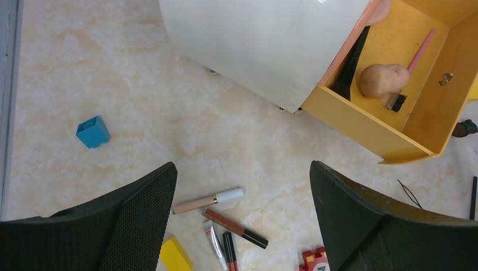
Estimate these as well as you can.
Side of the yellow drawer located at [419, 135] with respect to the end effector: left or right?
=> Right.
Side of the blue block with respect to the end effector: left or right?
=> Left.
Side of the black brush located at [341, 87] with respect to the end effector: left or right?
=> Right.
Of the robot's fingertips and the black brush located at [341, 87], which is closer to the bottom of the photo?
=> The robot's fingertips.
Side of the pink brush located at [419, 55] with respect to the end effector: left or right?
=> Right.
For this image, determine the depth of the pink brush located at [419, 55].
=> 0.306 m.
